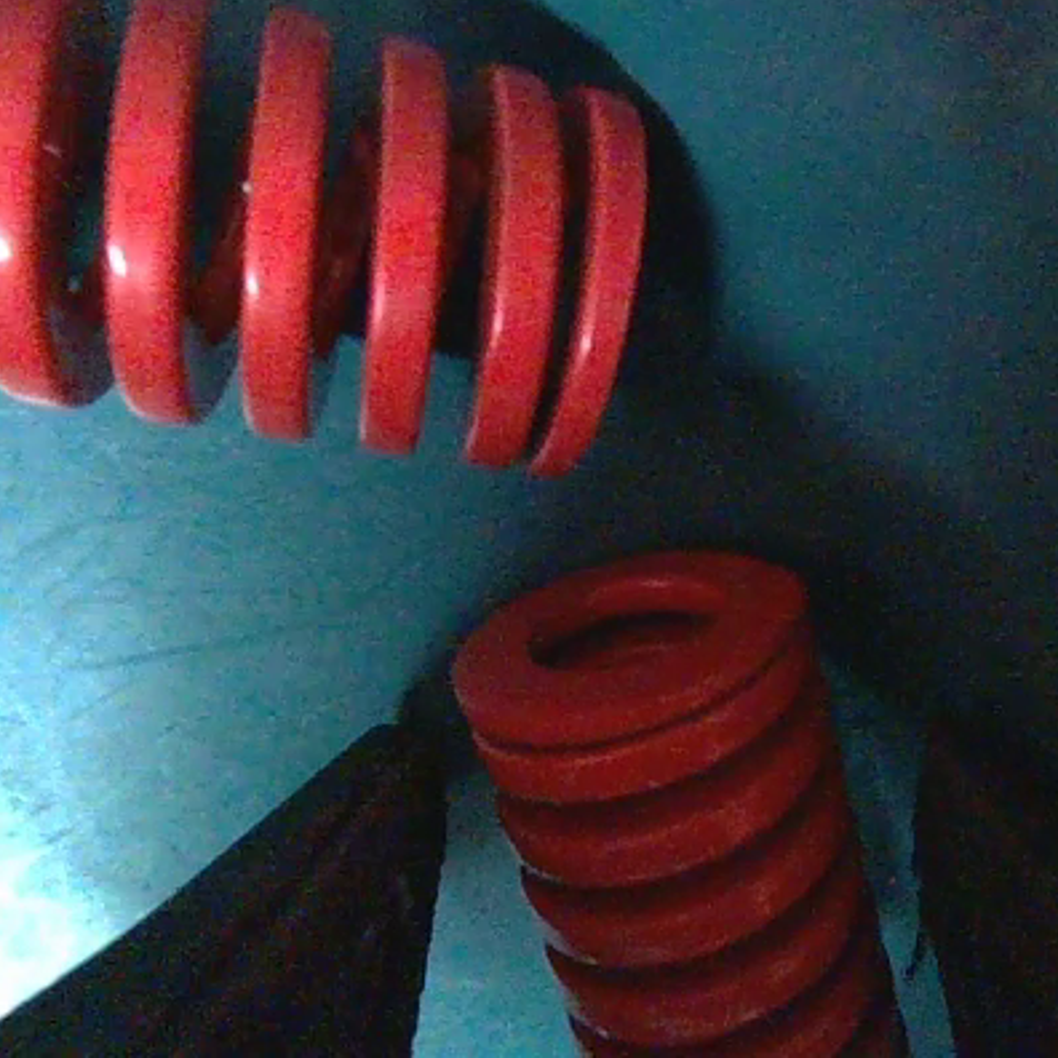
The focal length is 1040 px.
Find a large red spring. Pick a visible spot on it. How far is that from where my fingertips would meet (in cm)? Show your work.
Where the fingertips would meet: at (682, 769), depth ~ 9.6 cm
Large red spring: at (642, 698), depth ~ 7.3 cm
Ahead = object depth - fingertip depth = 7.3 - 9.6 = -2.3 cm
Right of the fingertips ~ -0.3 cm
Down from the fingertips ~ -1.3 cm
Straight-line distance = sqrt(ahead**2 + right**2 + down**2) = sqrt((-2.3)**2 + (-0.3)**2 + (-1.3)**2) = 2.7 cm
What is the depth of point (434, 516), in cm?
9.3
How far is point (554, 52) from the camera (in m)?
0.082
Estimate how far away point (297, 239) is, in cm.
6.2
